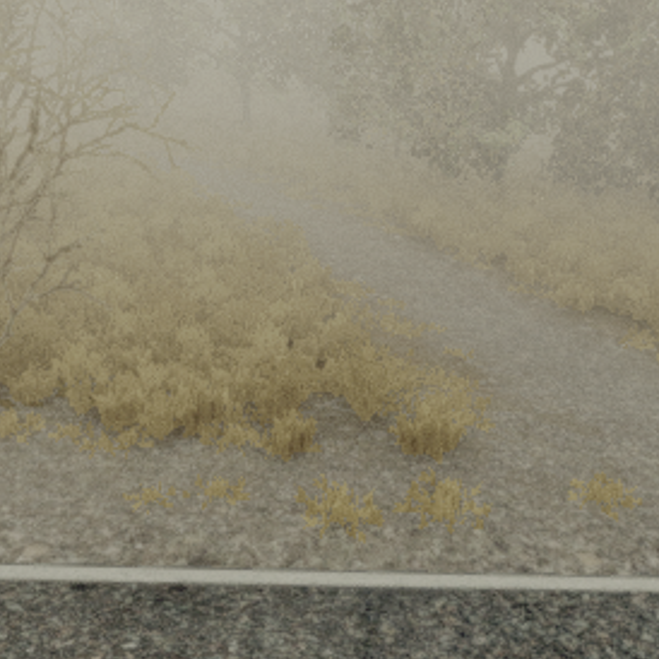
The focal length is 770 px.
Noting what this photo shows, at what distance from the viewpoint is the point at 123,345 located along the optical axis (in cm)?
903

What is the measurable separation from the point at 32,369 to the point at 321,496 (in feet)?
12.0

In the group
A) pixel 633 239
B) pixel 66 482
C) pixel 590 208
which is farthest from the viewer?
pixel 590 208

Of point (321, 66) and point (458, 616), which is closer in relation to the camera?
point (458, 616)

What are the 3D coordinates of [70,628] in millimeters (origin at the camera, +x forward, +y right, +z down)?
(4240, -1472, 1722)

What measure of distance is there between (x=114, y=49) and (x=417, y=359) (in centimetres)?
2240

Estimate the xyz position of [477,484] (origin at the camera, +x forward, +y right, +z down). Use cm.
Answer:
(651, 129, 137)

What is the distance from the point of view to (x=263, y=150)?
25861mm

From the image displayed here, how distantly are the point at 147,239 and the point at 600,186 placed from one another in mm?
14643

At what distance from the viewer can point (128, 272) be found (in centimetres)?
1108

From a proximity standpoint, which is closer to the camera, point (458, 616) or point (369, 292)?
point (458, 616)

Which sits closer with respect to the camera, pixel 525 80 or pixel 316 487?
pixel 316 487

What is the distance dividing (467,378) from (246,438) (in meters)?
3.28

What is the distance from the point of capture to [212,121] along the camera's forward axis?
31239 mm

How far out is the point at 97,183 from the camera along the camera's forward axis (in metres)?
17.8

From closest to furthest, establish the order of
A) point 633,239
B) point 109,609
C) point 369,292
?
point 109,609 < point 369,292 < point 633,239

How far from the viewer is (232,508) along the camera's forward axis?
232 inches

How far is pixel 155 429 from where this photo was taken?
22.3 ft

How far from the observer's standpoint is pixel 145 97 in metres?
29.7

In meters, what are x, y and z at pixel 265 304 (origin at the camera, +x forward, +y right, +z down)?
(10.60, -0.84, -0.27)

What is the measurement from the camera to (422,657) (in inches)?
163

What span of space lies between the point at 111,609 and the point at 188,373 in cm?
359

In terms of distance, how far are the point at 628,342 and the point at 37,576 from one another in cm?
895
